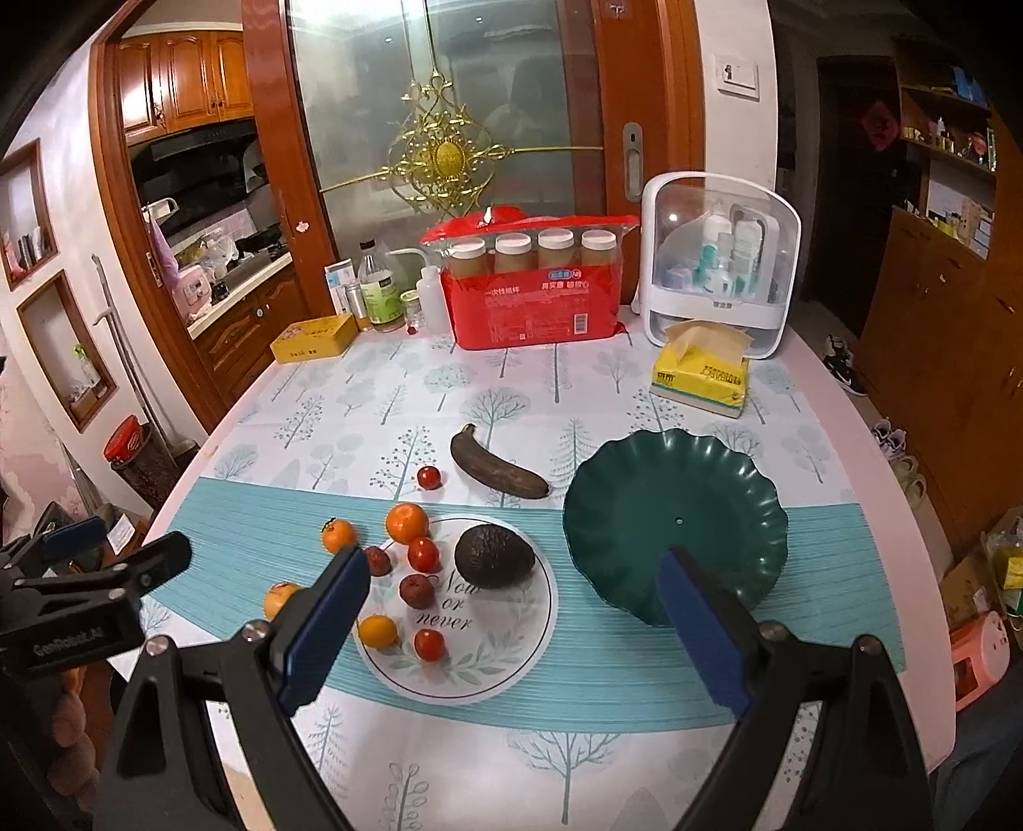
Which side of the frame should the arm head for if it wants to avoid the empty dark green scalloped bowl at pixel (x=674, y=521): right or left?
Answer: left
Should the camera pan right to bring the empty dark green scalloped bowl at pixel (x=674, y=521) to the centre of the shot?
Answer: yes
